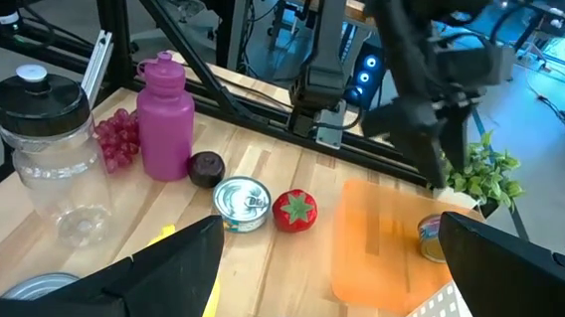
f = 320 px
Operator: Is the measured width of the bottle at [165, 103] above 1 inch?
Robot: yes
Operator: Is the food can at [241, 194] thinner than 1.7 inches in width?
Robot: no
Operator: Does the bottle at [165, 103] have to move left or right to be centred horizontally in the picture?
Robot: right
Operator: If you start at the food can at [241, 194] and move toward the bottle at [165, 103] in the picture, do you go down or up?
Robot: up
